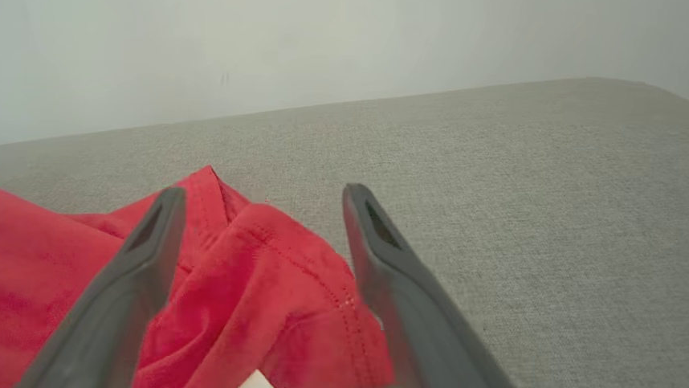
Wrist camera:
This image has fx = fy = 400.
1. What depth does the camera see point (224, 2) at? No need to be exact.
526 mm.
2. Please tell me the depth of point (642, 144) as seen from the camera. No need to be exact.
327 mm.
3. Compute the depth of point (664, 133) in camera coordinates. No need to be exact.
343 mm.
